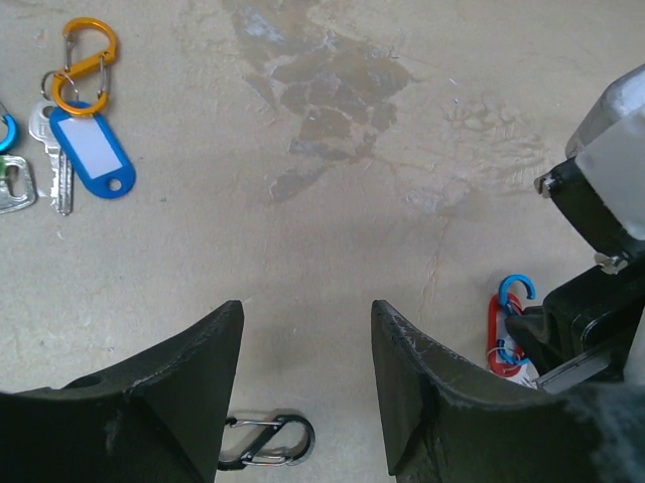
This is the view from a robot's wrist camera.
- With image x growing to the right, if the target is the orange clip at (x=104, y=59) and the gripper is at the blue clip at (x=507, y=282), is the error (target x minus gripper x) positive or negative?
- negative
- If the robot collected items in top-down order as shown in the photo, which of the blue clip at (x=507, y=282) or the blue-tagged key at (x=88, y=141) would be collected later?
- the blue clip
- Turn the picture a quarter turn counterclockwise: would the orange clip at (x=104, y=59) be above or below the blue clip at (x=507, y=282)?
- below
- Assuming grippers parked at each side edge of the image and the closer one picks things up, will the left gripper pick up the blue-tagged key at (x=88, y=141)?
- yes
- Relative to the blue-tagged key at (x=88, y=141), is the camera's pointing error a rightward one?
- yes
